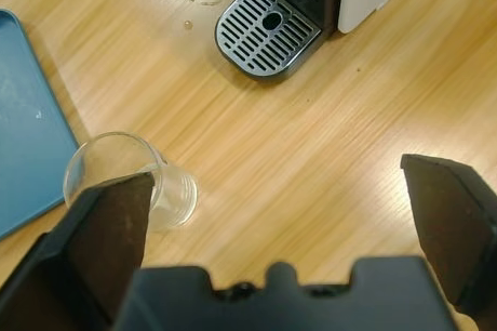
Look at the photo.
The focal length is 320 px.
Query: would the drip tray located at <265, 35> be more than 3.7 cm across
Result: Yes.
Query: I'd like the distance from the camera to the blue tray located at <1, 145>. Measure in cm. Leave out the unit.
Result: 33.0
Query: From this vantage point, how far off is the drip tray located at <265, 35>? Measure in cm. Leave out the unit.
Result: 29.5
